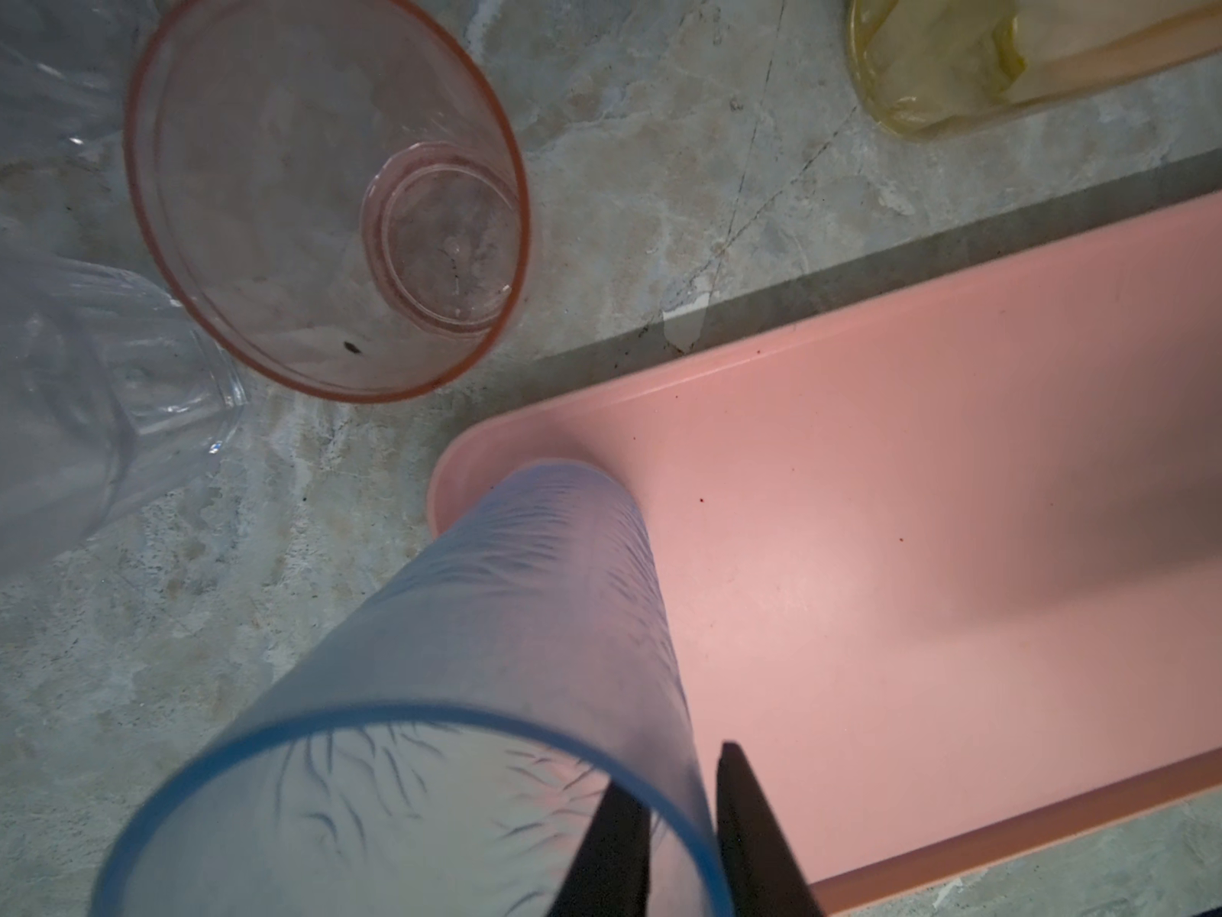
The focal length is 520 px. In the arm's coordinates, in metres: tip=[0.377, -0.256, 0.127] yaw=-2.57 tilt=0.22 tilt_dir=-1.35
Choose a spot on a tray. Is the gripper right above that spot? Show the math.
Tray: at (1005, 501)
Going straight down, the gripper lands at: (654, 528)
Offset right in the picture ≈ 0.148 m
Offset up in the picture ≈ 0.006 m
Picture right, in the arm's axes = (cos(yaw), sin(yaw)) = (cos(-2.57), sin(-2.57)) = (-0.841, -0.541)
Picture up, in the arm's axes = (-sin(yaw), cos(yaw)) = (0.541, -0.841)
Move = offset right · picture right + offset up · picture up = 0.148 · (-0.841, -0.541) + 0.006 · (0.541, -0.841) = (-0.121, -0.085) m
Goal = tip + move = (0.377, -0.256) + (-0.121, -0.085) = (0.256, -0.341) m
Length of the move = √((-0.121)² + (-0.085)²) = 0.148 m
Lined up (within 0.02 m)? 0.148 ≥ 0.02, so no
